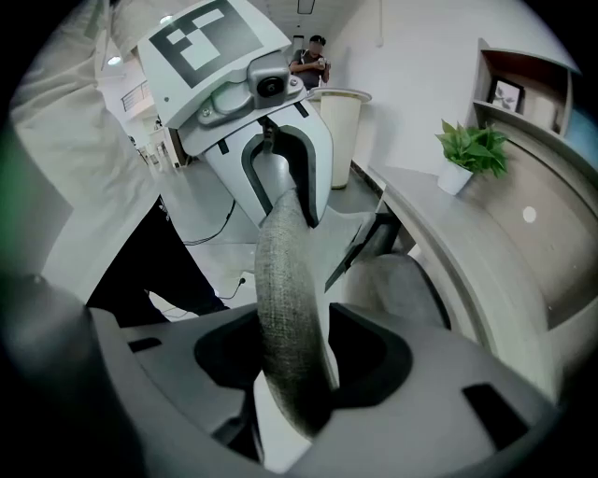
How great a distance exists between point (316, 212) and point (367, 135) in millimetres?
1489

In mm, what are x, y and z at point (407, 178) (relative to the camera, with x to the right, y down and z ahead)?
(329, -176, 366)

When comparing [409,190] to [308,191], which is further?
[409,190]

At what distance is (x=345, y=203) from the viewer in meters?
1.056

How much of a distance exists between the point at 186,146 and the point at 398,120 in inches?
47.42

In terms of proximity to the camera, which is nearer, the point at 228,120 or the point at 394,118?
the point at 228,120

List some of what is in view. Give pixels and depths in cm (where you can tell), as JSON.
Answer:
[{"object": "curved desk", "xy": [466, 252]}, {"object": "potted plant", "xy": [473, 148]}, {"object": "person", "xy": [312, 61]}, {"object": "white cylinder", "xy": [340, 131], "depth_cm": 85.3}]

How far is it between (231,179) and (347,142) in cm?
110.7

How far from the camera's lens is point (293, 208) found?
4.40 inches

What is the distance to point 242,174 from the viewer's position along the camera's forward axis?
0.320ft

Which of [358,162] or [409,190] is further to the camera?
[358,162]

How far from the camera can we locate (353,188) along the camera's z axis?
1211 mm

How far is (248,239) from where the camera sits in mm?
1056

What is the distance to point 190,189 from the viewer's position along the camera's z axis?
59.98 inches

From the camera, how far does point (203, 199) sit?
4.522ft

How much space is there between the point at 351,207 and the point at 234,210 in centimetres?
104.9

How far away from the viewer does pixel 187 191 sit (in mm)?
1491

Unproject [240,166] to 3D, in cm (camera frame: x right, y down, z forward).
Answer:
(-4.7, -5.1, 9.5)
